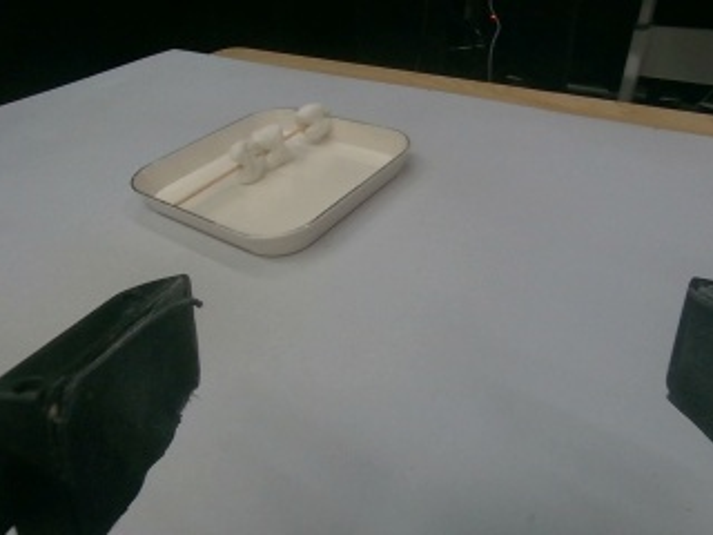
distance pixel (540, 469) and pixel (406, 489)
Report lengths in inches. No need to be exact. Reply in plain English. The Euclidean distance from pixel (540, 469) to pixel (406, 489) measures 2 in.
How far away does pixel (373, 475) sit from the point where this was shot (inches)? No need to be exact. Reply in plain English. In this image, the depth of pixel (373, 475) is roughly 7 in.
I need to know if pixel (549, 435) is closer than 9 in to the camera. Yes
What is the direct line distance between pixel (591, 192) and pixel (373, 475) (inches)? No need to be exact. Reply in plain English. From pixel (591, 192) to pixel (373, 475) it is 9 in.
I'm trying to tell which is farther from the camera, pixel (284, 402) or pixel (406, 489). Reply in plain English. Looking at pixel (284, 402) and pixel (406, 489), the one further back is pixel (284, 402).
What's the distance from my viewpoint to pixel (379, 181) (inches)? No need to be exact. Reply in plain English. Relative to the camera, pixel (379, 181) sits at a depth of 12 in.
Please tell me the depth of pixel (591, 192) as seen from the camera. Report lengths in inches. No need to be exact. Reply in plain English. In this image, the depth of pixel (591, 192) is roughly 12 in.
